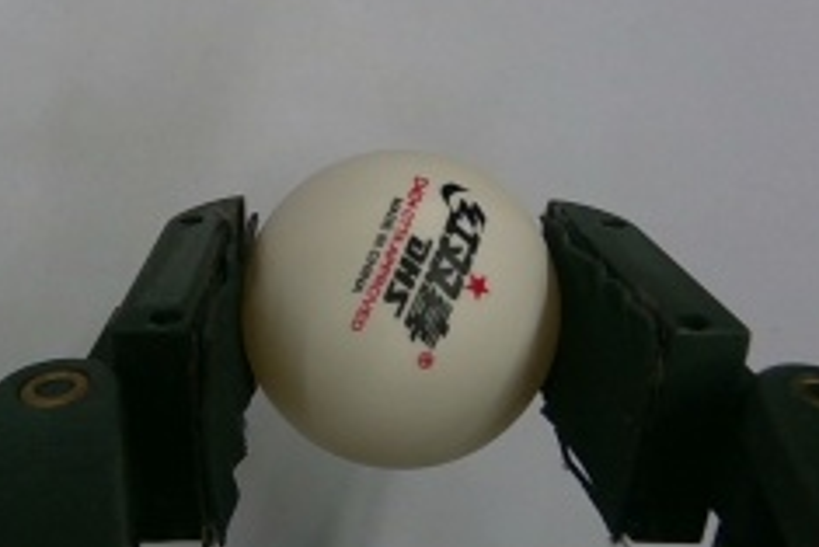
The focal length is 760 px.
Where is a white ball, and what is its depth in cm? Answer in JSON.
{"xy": [399, 294], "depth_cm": 7.1}
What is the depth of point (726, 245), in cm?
17.3
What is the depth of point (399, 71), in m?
0.180
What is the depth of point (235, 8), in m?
0.182
